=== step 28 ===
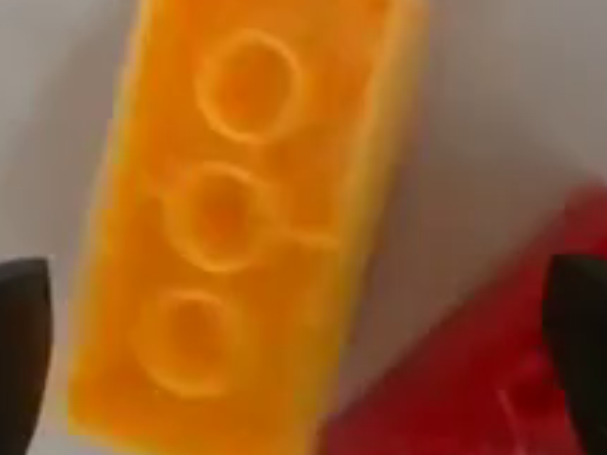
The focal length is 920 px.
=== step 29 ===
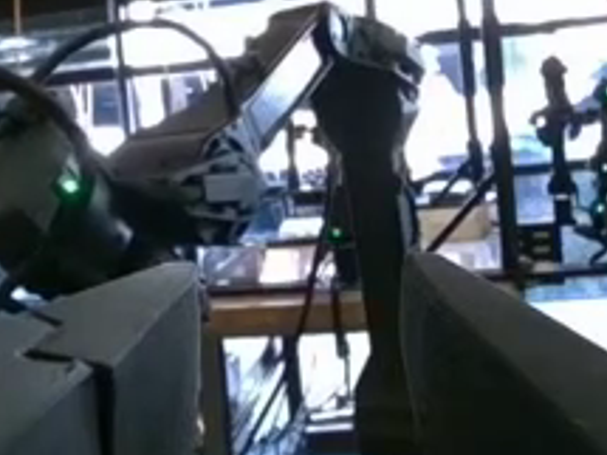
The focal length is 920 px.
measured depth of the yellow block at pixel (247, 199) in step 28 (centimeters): 10.7
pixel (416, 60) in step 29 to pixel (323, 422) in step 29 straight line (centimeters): 231.1
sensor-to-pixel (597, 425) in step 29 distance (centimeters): 6.9
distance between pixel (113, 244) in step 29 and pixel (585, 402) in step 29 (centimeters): 33.4
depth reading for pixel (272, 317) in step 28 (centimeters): 10.8
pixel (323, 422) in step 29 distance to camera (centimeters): 284.7
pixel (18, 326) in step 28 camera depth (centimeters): 9.3
